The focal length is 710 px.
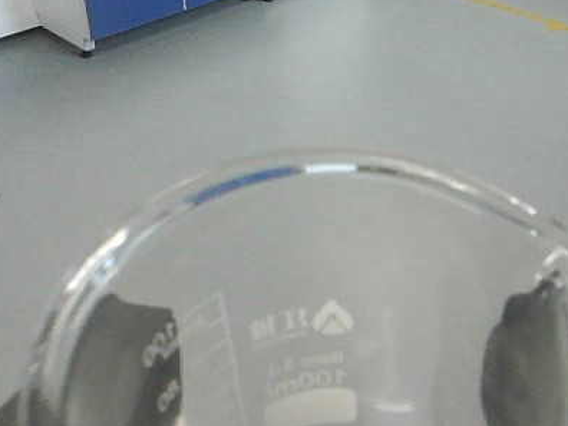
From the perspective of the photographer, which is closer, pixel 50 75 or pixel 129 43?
pixel 50 75

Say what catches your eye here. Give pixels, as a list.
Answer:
- beaker (307, 379)

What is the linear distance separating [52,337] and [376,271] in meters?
0.053

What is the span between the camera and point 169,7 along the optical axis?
2535mm

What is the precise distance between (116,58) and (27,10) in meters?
0.381

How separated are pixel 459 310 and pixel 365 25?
2.684 metres

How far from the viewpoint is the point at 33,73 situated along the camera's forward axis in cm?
239.0

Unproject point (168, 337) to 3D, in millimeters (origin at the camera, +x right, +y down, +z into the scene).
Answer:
(-18, 20, 117)

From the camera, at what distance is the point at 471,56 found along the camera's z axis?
2467mm

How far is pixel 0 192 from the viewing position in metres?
1.881

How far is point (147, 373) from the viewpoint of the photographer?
114 millimetres

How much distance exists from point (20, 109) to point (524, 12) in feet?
6.296

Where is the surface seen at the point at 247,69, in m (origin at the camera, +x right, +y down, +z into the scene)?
(-0.124, -0.489, 2.402)

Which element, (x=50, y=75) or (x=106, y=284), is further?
(x=50, y=75)

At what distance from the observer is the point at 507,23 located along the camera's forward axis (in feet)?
8.819

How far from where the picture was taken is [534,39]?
2569mm

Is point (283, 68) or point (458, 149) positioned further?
point (283, 68)

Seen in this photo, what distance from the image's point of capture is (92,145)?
2.045 meters
